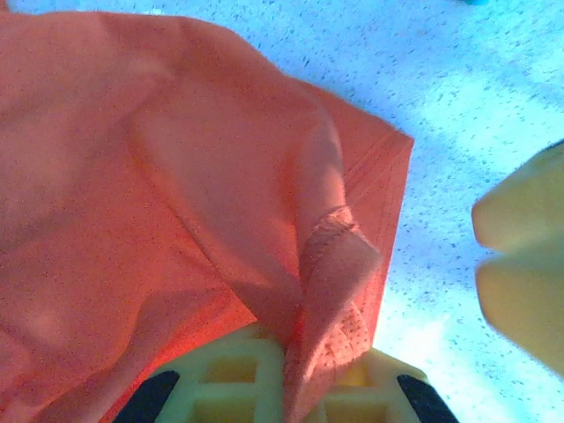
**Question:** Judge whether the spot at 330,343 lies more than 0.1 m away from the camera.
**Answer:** no

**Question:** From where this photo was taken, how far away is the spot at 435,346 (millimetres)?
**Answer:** 269 mm

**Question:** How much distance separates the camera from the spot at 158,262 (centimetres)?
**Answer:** 25.0 cm

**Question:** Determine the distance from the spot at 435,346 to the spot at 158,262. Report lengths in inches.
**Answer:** 8.8 in

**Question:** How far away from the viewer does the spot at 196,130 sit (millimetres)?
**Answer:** 265 mm

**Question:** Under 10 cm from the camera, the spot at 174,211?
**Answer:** no

